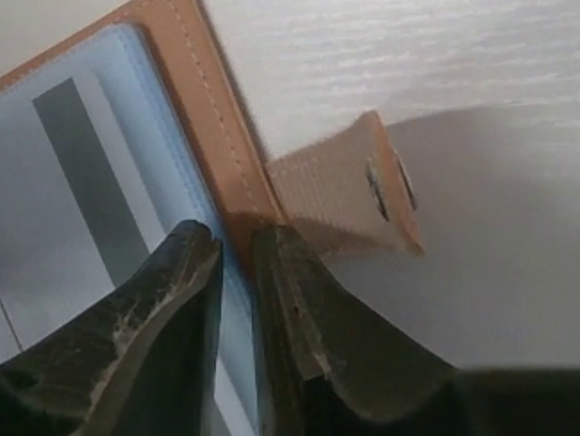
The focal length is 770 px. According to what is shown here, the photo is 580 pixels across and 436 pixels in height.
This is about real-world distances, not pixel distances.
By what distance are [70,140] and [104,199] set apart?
0.052 feet

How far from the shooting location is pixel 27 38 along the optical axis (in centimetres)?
17.3

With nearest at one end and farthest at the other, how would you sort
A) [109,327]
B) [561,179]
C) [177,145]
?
[109,327]
[561,179]
[177,145]

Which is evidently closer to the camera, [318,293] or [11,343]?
[318,293]

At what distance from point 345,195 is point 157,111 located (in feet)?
0.142

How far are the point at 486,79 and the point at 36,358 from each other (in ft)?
0.276

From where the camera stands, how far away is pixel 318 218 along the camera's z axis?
0.150 metres

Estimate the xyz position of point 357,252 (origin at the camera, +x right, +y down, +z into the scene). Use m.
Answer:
(0.013, 0.006, 0.148)

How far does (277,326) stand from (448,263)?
0.046 m

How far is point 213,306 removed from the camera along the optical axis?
0.439ft

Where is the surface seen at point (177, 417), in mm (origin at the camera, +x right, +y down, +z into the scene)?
(-14, 24, 95)

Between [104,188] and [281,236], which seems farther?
[104,188]

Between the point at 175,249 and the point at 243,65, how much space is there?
42 millimetres

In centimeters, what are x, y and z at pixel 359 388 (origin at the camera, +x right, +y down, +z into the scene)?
(0.6, 1.6, 7.4)

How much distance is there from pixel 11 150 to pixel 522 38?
0.121 meters

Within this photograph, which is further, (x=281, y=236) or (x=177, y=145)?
(x=177, y=145)

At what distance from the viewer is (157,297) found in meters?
0.103

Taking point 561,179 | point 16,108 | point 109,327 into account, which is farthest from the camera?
point 16,108

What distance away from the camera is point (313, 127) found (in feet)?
0.477

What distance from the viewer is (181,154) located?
0.157 meters

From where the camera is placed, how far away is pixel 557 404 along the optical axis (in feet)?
0.110

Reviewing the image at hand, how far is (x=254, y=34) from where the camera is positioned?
14.6 cm

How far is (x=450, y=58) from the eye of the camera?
13.0 centimetres
